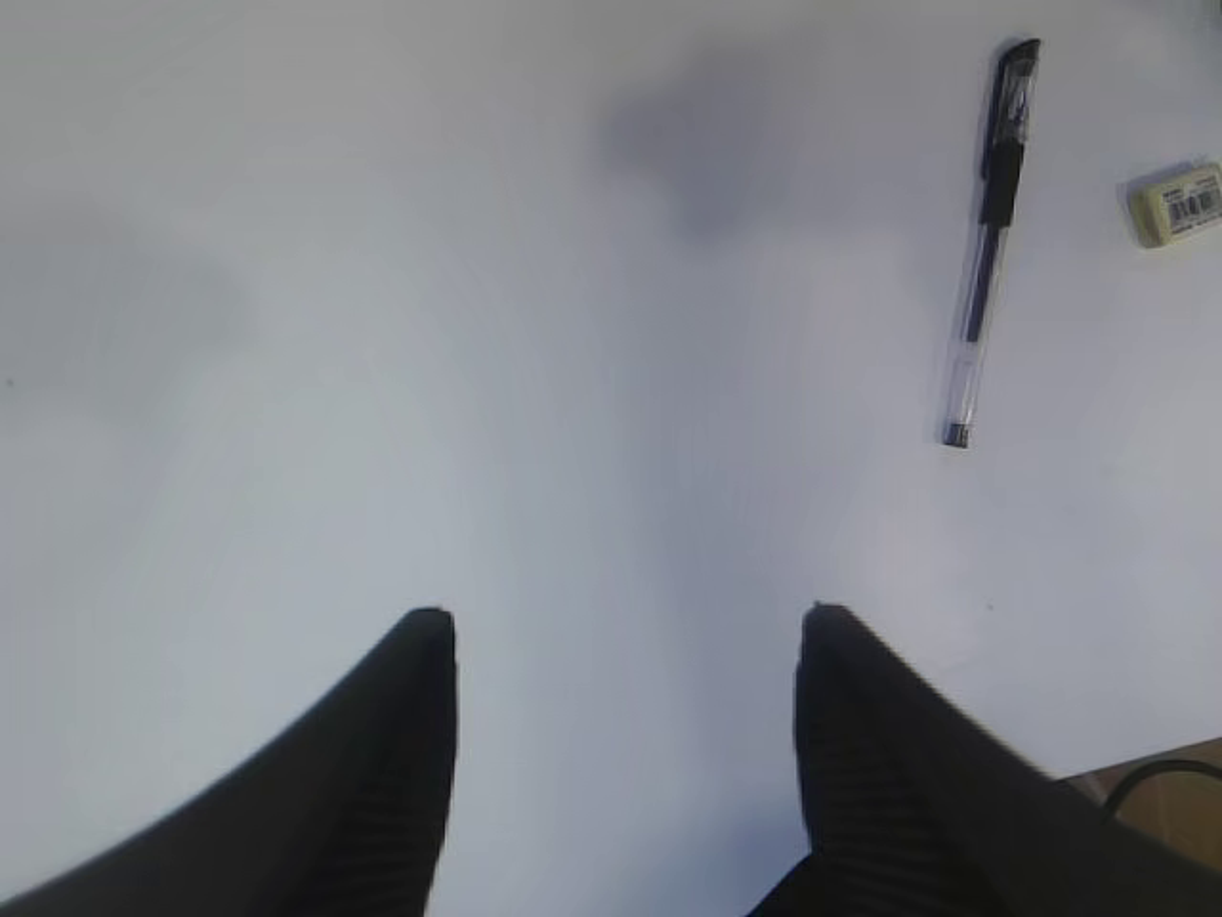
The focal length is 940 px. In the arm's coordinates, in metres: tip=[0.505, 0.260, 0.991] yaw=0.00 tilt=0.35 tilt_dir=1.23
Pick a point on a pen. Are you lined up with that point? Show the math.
Pen: pixel (1016, 67)
Spot straight below the gripper: (546, 492)
Error right in the picture: about 0.170 m
Error up in the picture: about 0.156 m
Picture right, in the arm's axes = (cos(yaw), sin(yaw)) = (cos(0.00), sin(0.00)) = (1.000, 0.000)
Picture up, in the arm's axes = (-sin(yaw), cos(yaw)) = (0.000, 1.000)
Move = error right * picture right + error up * picture up = 0.170 * (1.000, 0.000) + 0.156 * (0.000, 1.000) = (0.170, 0.156) m
Goal = tip + move = (0.505, 0.260) + (0.170, 0.156) = (0.675, 0.416) m
Length of the move = sqrt(0.170^2 + 0.156^2) = 0.231 m
Lined up (within 0.02 m)? 0.231 >= 0.02, so no
